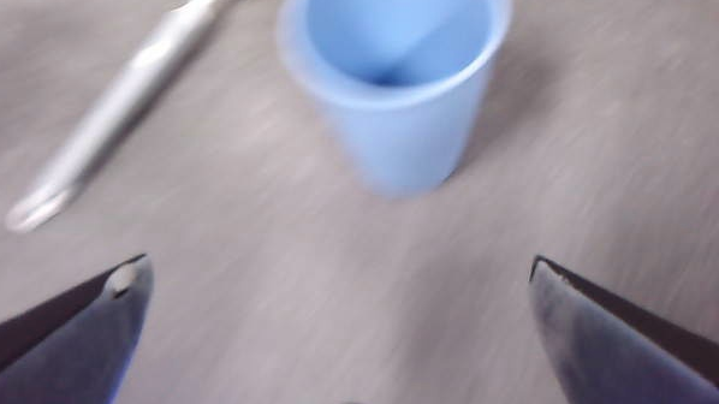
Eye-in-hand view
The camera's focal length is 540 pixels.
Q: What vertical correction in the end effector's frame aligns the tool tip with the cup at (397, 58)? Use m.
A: up 0.024
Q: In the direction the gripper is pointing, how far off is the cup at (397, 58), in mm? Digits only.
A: 156
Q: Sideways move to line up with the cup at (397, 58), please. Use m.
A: right 0.027
